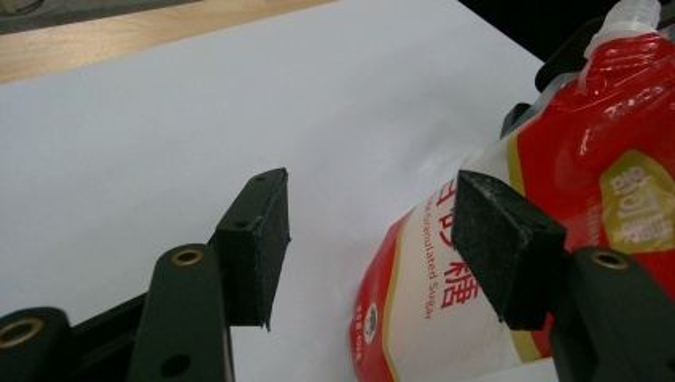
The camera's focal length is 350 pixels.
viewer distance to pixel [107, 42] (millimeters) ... 330
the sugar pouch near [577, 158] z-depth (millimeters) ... 111
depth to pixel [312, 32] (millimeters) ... 408
